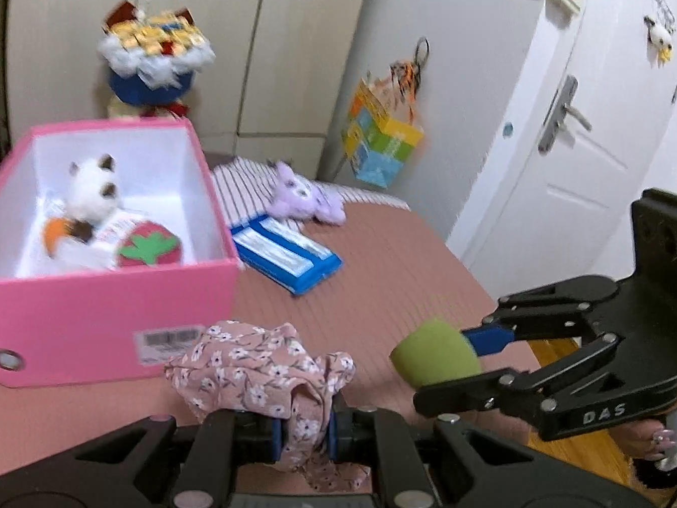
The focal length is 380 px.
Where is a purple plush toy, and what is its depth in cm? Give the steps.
Location: (305, 200)
Opposite edges: (273, 189), (343, 204)
Size in pixels = sqrt((343 - 273)^2 + (204 - 189)^2) = 72 px
True size ≈ 9.6 cm
Distance from the camera = focal length * true size / size in pixels = 380 * 9.6 / 72 = 50.7 cm
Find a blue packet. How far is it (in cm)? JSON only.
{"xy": [284, 253], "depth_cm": 39.6}
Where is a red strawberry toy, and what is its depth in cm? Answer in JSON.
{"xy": [150, 245], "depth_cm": 33.2}
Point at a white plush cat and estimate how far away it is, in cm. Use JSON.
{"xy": [93, 195], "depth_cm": 34.7}
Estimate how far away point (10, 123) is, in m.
0.69
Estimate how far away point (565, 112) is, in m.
0.65
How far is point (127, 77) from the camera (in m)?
0.62
